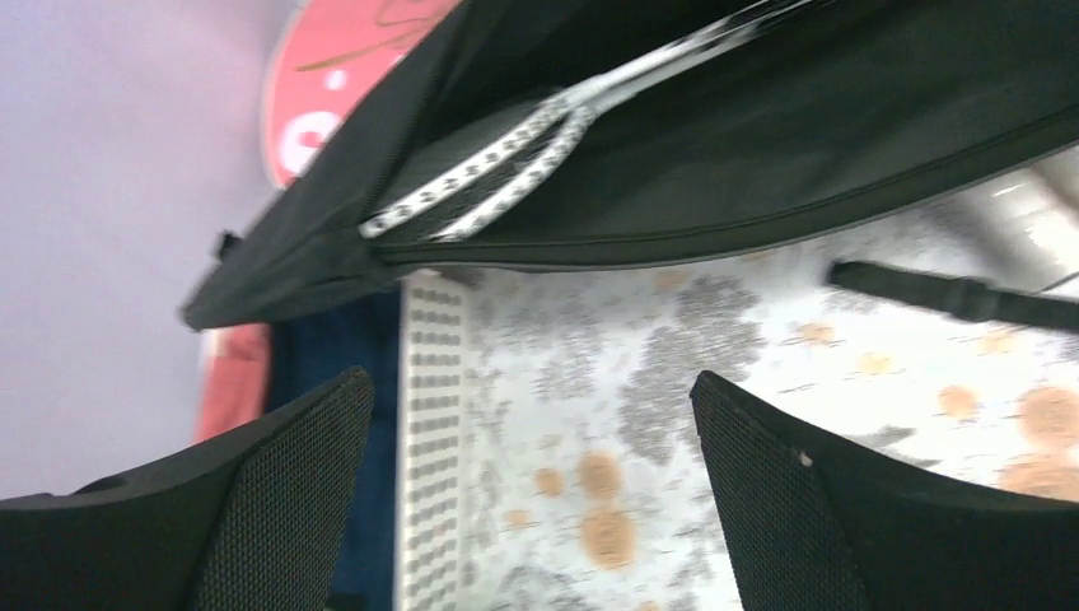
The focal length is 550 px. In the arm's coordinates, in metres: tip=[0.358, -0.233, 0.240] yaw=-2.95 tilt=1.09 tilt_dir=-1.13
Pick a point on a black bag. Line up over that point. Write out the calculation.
Black bag: at (890, 101)
Spot straight below the gripper: (692, 392)
Gap right in the image ≈ 0.110 m
Gap up in the image ≈ 0.124 m
Image right, in the arm's axes = (cos(yaw), sin(yaw)) = (cos(-2.95), sin(-2.95)) = (-0.982, -0.190)
Image up, in the arm's axes = (-sin(yaw), cos(yaw)) = (0.190, -0.982)
Move = gap right × image right + gap up × image up = 0.110 × (-0.982, -0.190) + 0.124 × (0.190, -0.982) = (-0.084, -0.143) m
New position = tip + move = (0.358, -0.233) + (-0.084, -0.143) = (0.274, -0.376) m
Length of the move = √((-0.084)² + (-0.143)²) = 0.166 m
Already lined up (within 0.02 m)? 0.166 ≥ 0.02, so no
